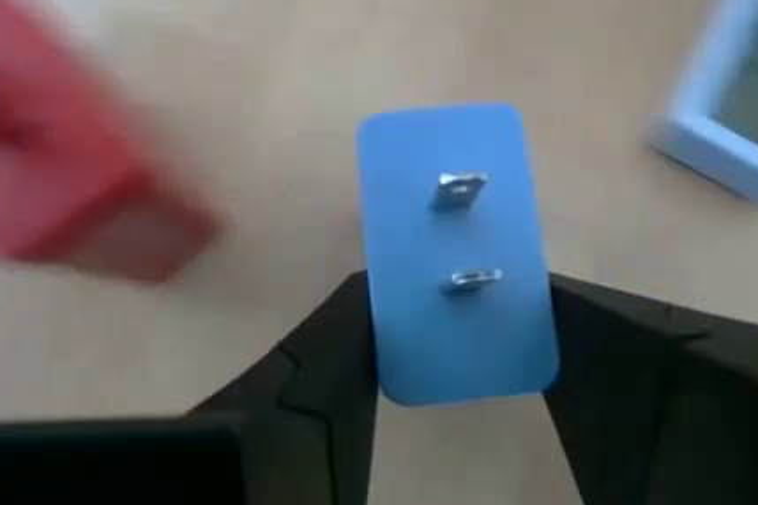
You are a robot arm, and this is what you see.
If I put my fingers on the right side of the red plug block @ (66, 196), from the camera's view, are they between the red plug block @ (66, 196) and the blue block @ (467, 346)?
=> yes
On the horizontal interval spanning the centers of the red plug block @ (66, 196) and the blue block @ (467, 346), which end, right or left, is the blue block @ (467, 346) at?
=> right
